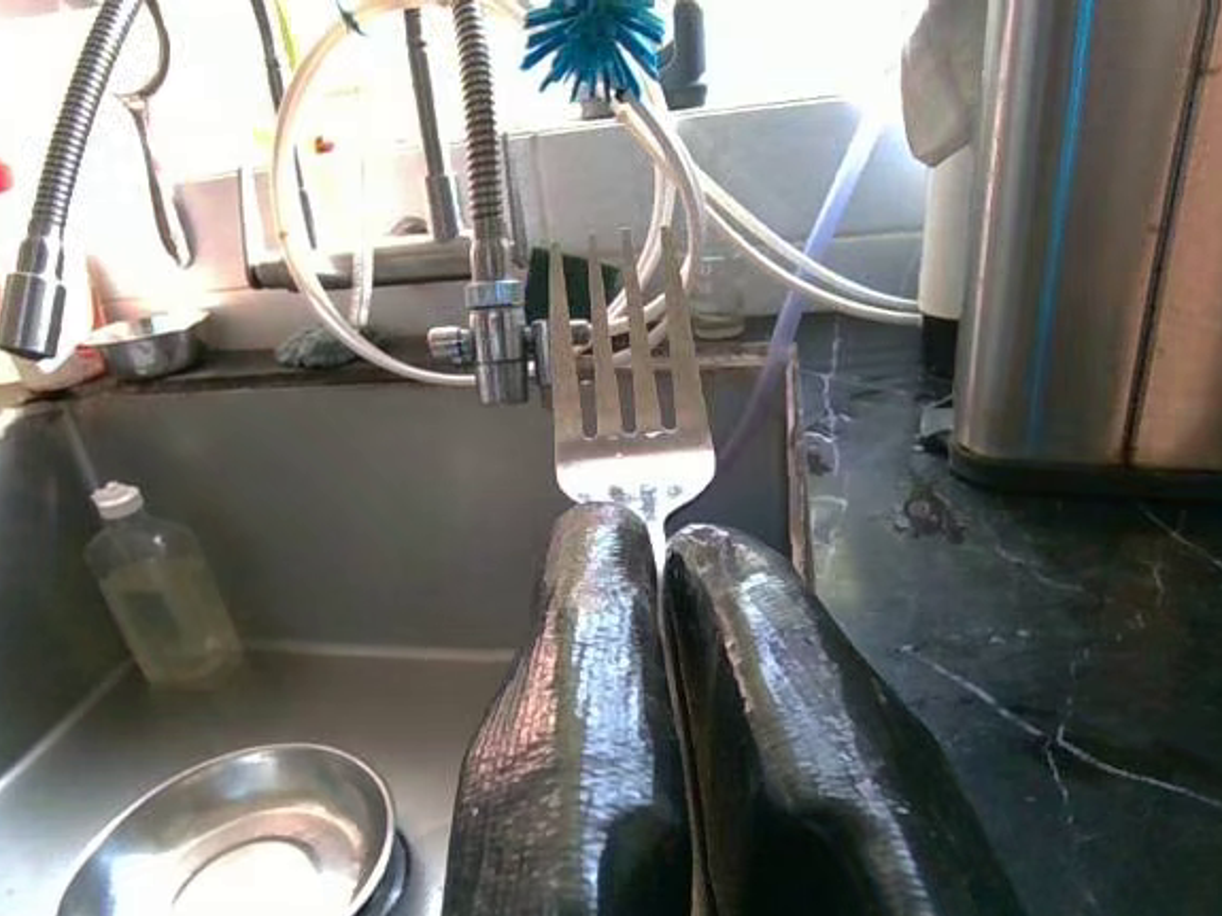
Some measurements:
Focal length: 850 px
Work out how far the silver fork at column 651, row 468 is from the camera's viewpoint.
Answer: 12.5 cm
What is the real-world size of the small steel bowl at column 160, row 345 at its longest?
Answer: 7.0 cm
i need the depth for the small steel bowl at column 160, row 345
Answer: 58.8 cm
